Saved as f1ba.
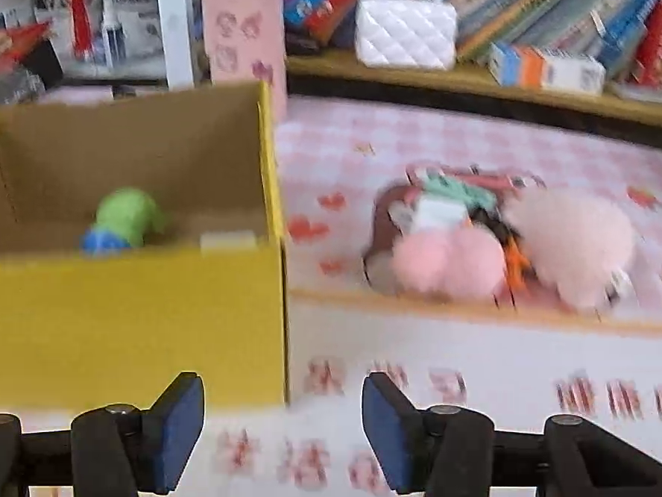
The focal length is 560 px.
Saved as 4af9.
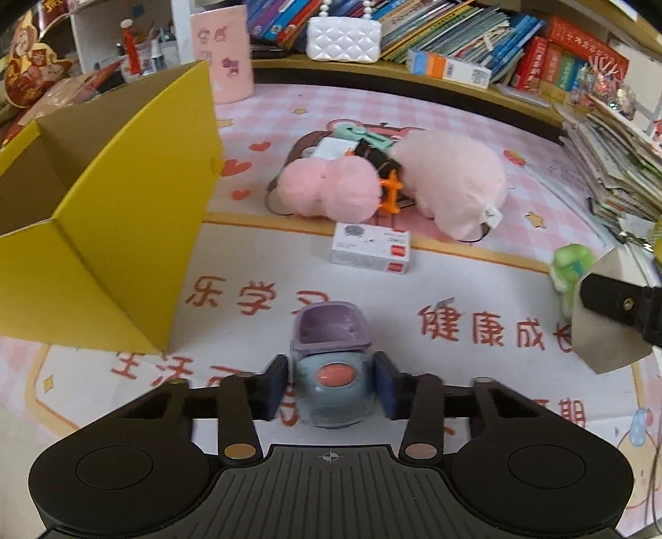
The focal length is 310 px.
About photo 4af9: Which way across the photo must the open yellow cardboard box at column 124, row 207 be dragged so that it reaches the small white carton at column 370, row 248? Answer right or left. Right
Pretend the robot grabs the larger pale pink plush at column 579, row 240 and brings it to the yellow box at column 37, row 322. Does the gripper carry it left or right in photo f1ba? Left
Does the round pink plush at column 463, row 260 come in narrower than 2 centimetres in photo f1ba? Nope
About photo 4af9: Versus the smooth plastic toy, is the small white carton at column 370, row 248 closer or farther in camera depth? Farther
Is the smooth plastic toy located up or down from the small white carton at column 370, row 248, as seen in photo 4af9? Down
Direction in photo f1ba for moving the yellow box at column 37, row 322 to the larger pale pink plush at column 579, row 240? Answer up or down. Up
